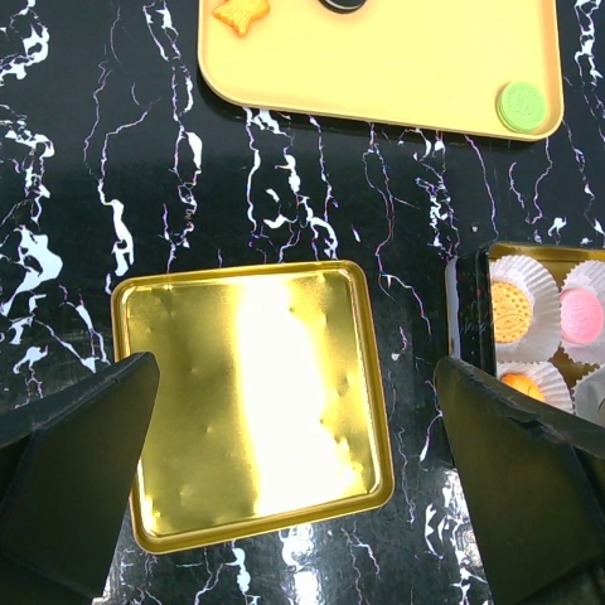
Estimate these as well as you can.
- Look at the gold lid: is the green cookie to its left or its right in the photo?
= right
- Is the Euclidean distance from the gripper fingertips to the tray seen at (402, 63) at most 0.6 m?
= yes
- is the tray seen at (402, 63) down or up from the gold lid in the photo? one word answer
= up
